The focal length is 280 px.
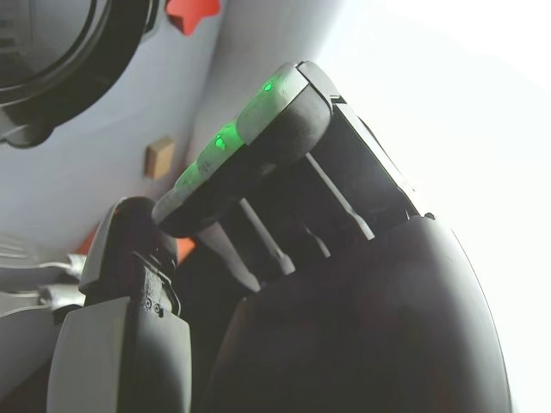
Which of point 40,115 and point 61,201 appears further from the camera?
point 61,201

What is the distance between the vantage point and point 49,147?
9.58 inches

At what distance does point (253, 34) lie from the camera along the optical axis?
361 mm

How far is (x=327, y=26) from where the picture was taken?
0.34 m

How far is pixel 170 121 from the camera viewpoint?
39.2 cm

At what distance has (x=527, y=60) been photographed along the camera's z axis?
1.001 ft

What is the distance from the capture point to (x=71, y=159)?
275 mm

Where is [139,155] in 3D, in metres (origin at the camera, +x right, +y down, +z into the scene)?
(-0.207, -0.086, 0.379)

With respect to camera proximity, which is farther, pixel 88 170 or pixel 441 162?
pixel 441 162

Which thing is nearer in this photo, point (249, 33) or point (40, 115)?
point (40, 115)

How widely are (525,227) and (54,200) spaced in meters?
0.60

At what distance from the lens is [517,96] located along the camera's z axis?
328 mm

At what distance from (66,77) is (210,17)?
0.19m

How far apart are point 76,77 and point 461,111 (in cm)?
40.2

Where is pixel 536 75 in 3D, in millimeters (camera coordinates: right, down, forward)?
(271, -162, 310)

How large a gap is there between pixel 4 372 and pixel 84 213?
1.041 feet

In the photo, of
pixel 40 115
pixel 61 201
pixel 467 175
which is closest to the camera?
pixel 40 115

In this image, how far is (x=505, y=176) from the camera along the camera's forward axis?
38.4cm

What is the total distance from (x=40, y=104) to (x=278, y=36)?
0.27m

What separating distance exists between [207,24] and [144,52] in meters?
0.10

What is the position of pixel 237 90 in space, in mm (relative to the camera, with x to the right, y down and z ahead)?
(-84, -189, 415)

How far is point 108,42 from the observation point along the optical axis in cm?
21.1

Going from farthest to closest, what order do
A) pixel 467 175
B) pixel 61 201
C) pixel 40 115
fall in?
pixel 467 175 → pixel 61 201 → pixel 40 115
